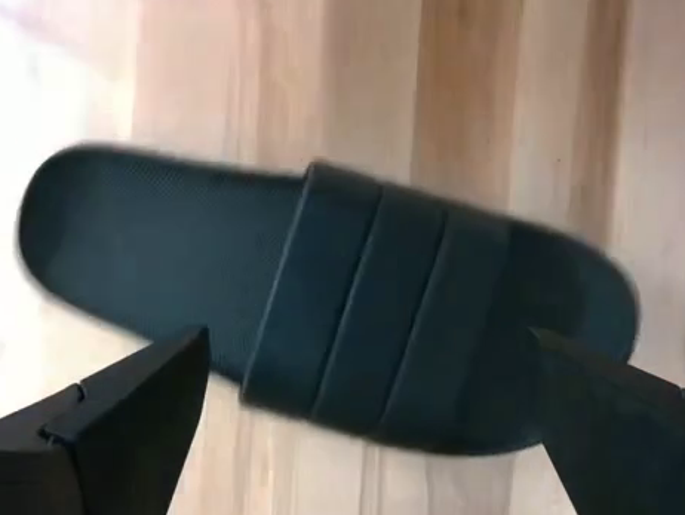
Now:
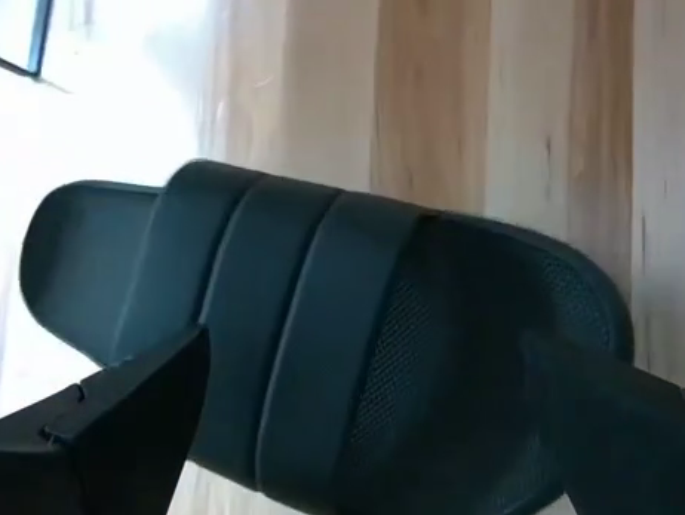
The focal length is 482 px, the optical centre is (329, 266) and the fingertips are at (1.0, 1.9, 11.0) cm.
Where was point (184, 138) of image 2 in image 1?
[207, 107]
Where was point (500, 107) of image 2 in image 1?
[523, 118]
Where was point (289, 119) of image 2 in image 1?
[329, 104]
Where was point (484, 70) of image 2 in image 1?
[511, 84]
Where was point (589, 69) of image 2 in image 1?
[591, 99]
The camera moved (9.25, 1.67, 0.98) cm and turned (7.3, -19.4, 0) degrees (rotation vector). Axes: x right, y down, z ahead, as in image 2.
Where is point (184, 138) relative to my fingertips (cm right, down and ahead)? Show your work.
Same point in image 1: (207, 107)
Lens distortion: small
With the camera's turn undone = (207, 107) rotated by (-7.3, 19.4, 0) degrees = (374, 176)
Disparity in x = 374 - 184 = 190 px
Pixels from centre = 374 - 329 = 45 px
Depth = (focal length * move right - pixels from centre * move ahead) / disparity = (482 * 9.25 - 45 * 0.98) / 190 = (4458.5 - 44.1) / 190 = 4414.4 / 190 = 23.2 cm
Right of the camera = (x - centre x) * depth / focal length = (184 - 329) * 23.2 / 482 = -7.0 cm
Down from the camera = (y - centre y) * depth / focal length = (138 - 266) * 23.2 / 482 = -6.2 cm
Offset = (right, down, depth) - fingertips = (-7.0, -6.2, 23.2) - (1.0, 1.9, 11.0) = (-8.0, -8.1, 12.2) cm
Between the fingers? no
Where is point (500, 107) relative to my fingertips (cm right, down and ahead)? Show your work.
Same point in image 1: (523, 118)
Lens distortion: small
With the camera's turn undone = (523, 118) rotated by (-7.3, 19.4, 0) degrees = (741, 158)
Disparity in x = 741 - 500 = 241 px
Pixels from centre = 741 - 329 = 412 px
Depth = (focal length * move right - pixels from centre * move ahead) / disparity = (482 * 9.25 - 412 * 0.98) / 241 = (4458.5 - 403.76) / 241 = 4054.74 / 241 = 16.8 cm
Right of the camera = (x - centre x) * depth / focal length = (500 - 329) * 16.8 / 482 = 6.0 cm
Down from the camera = (y - centre y) * depth / focal length = (107 - 266) * 16.8 / 482 = -5.5 cm
Offset = (right, down, depth) - fingertips = (6.0, -5.5, 16.8) - (1.0, 1.9, 11.0) = (5.0, -7.4, 5.8) cm
Between the fingers? no
